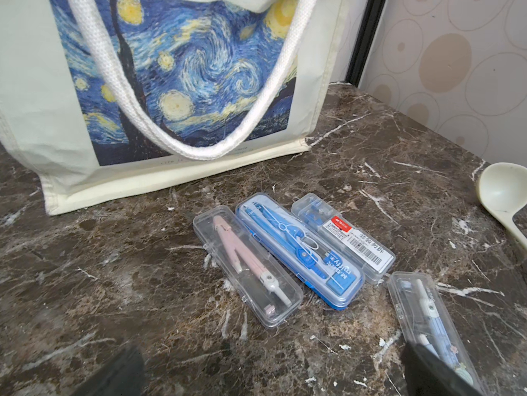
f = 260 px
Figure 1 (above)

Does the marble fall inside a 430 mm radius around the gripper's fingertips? Yes.
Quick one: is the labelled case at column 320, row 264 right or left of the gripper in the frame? Right.
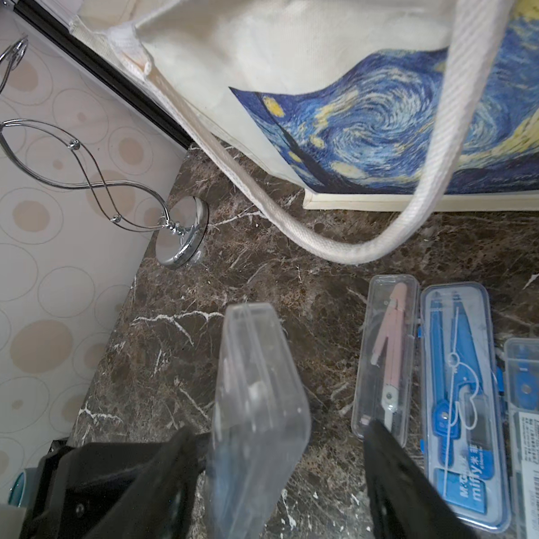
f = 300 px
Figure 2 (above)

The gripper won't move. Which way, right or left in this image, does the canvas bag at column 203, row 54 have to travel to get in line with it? Right.
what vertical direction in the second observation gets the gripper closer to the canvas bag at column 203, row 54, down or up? Up.
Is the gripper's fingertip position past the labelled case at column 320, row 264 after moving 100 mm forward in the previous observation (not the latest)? No.
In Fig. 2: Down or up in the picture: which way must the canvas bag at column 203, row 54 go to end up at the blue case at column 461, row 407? Down.
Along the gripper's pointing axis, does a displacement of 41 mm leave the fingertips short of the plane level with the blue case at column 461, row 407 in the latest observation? Yes.
